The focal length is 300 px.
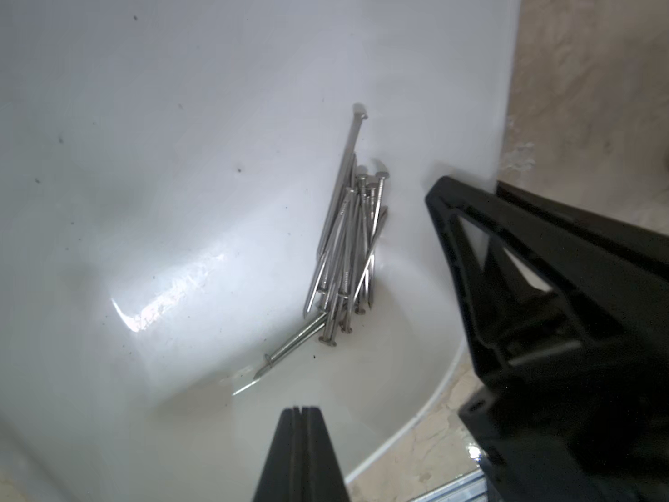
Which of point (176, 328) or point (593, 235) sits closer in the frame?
point (593, 235)

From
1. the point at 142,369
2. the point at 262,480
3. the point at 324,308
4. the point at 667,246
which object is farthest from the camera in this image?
the point at 324,308

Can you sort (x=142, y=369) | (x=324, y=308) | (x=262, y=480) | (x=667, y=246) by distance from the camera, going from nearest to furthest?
(x=262, y=480) < (x=667, y=246) < (x=142, y=369) < (x=324, y=308)

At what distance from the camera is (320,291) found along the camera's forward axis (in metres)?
0.188

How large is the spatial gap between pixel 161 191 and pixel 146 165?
1.1 cm

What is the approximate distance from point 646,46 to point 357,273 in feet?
0.713

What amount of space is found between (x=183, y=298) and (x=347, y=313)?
0.098 m

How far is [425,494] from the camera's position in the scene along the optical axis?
31.6cm

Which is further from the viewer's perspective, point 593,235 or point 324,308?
point 324,308

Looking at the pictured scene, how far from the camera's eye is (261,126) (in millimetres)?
134

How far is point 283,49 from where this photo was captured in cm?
12.6

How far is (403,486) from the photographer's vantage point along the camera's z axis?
299mm

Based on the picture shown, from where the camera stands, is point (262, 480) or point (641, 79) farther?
point (641, 79)

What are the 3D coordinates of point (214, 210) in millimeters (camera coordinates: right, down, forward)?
(-56, -18, 137)

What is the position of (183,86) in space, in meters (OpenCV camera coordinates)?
(-0.061, -0.061, 0.117)

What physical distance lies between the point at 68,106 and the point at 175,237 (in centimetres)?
5.8

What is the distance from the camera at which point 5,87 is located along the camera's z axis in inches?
3.73

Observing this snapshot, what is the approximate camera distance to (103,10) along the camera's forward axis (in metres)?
0.102

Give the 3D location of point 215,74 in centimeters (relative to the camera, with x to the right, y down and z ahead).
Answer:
(-4.9, -6.7, 12.0)

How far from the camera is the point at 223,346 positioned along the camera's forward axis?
162 mm

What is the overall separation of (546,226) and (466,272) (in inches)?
1.43

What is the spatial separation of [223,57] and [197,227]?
0.067 metres

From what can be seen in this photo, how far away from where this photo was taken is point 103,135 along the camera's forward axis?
111mm
